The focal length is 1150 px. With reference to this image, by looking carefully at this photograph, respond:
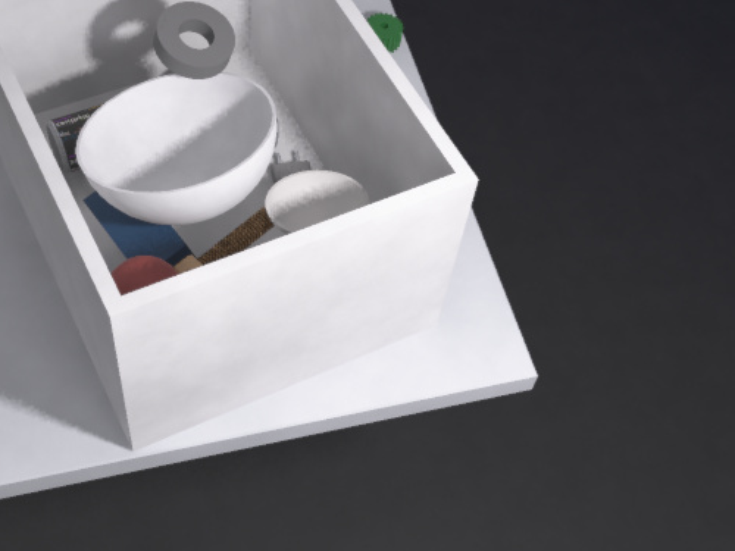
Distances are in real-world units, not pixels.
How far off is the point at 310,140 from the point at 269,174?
58 millimetres

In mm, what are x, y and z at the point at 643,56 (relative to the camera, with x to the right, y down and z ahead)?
(592, -471, 2463)

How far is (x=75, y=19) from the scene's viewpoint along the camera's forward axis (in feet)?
3.576

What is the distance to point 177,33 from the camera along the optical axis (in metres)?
1.006

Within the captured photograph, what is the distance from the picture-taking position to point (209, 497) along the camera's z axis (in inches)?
71.65

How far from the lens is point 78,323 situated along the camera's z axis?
1011 mm

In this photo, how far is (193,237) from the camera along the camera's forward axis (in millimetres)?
1098

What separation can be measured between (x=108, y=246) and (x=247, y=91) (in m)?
0.204

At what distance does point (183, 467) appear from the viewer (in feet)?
6.047

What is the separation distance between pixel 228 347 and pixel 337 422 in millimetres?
159

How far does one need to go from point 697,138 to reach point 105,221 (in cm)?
162.3

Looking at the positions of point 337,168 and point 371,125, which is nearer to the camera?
point 371,125

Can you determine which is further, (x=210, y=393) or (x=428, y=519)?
(x=428, y=519)

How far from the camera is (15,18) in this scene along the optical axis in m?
1.054

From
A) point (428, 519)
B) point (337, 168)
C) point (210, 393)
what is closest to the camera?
point (210, 393)

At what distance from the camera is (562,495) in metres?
1.880

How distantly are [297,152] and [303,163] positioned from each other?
0.066 feet

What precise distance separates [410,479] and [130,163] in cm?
98.6

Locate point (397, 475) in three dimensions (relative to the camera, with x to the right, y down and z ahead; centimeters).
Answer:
(4.9, 32.6, 187.2)

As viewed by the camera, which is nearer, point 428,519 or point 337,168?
point 337,168

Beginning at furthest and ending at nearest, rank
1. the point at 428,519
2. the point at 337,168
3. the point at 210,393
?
the point at 428,519
the point at 337,168
the point at 210,393

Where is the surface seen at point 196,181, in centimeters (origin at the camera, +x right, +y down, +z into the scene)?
(-15.3, -8.4, 102.8)

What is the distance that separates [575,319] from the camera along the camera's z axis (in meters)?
2.073
